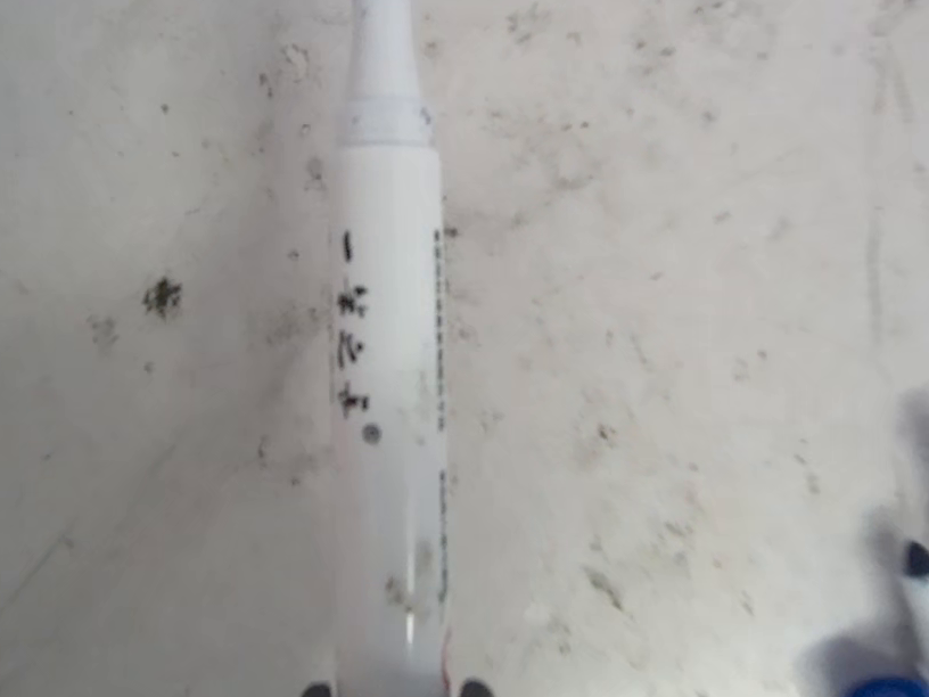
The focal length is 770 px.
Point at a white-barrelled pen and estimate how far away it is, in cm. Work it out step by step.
Position in the image: (386, 375)
Opposite edges: (336, 464), (446, 463)
Size in the image = √((446 − 336)² + (464 − 463)²) = 110 px
Actual size ≈ 1.2 cm
Depth = focal length × actual size / size in the image = 770 × 1.2 / 110 = 8.4 cm
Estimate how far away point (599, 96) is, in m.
0.13
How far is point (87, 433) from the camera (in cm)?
12.0
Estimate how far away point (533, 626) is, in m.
0.12
